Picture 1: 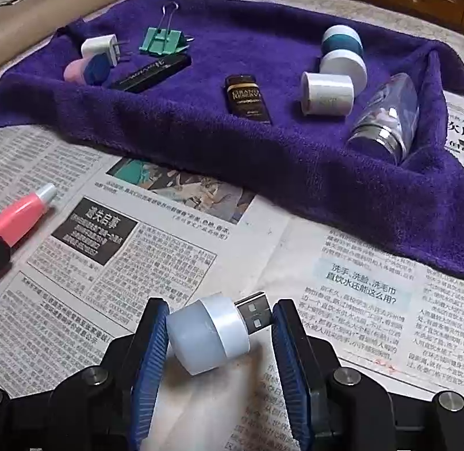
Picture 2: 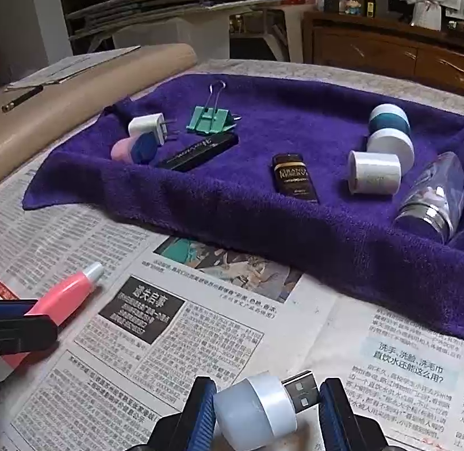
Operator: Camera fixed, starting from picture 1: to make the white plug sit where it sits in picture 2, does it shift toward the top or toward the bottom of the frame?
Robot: toward the bottom
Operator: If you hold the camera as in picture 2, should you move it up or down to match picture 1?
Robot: down
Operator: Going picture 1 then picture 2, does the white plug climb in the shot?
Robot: no
